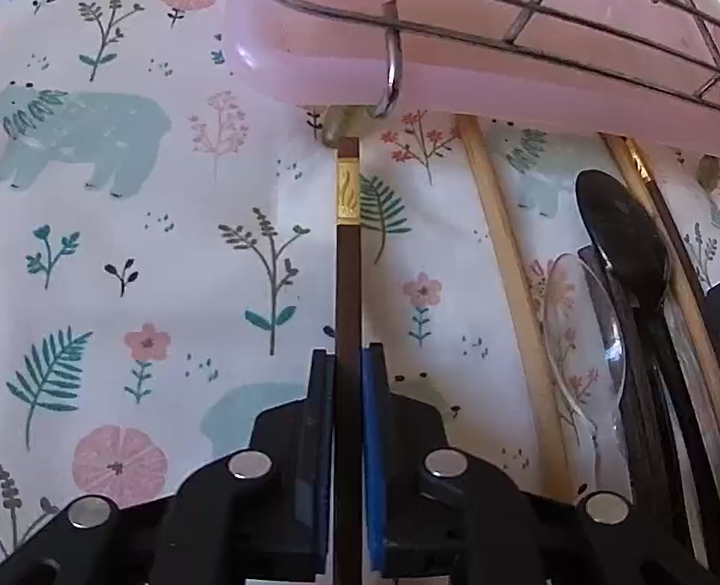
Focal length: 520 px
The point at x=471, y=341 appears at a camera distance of 15 cm.
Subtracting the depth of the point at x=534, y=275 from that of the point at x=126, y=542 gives -10 cm.
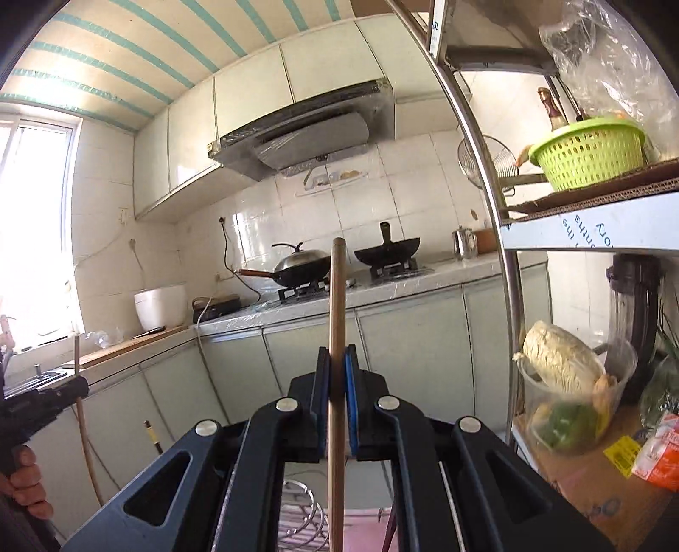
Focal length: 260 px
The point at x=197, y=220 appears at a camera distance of 167 cm.
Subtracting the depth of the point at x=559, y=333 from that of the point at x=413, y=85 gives 58 cm.
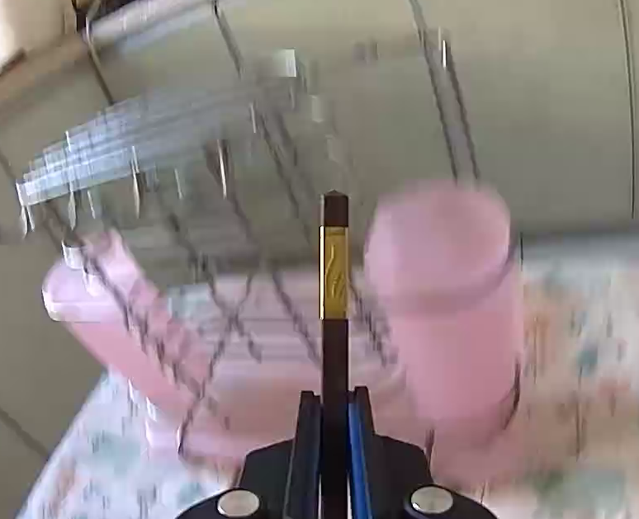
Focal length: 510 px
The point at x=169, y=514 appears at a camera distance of 32 cm.
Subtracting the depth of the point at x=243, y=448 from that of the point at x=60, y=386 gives 66 cm.
